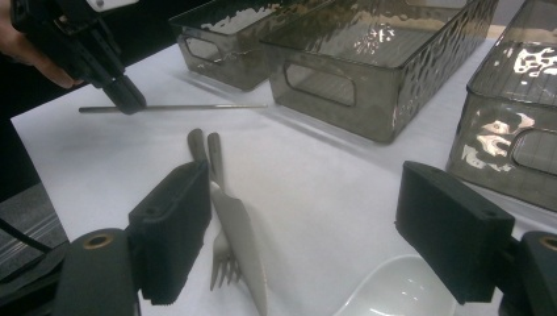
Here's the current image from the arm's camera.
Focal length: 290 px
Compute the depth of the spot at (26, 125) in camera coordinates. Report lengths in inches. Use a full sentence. The spot at (26, 125) is at a depth of 16.3 inches.
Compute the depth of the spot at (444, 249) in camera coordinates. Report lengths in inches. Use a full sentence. The spot at (444, 249) is at a depth of 3.1 inches.
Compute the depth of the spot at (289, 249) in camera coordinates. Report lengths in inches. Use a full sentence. The spot at (289, 249) is at a depth of 8.1 inches.
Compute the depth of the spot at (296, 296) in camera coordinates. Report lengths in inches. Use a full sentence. The spot at (296, 296) is at a depth of 7.1 inches.
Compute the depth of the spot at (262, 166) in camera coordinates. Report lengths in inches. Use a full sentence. The spot at (262, 166) is at a depth of 10.7 inches.
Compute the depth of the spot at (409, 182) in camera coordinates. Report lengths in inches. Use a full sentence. The spot at (409, 182) is at a depth of 3.6 inches.
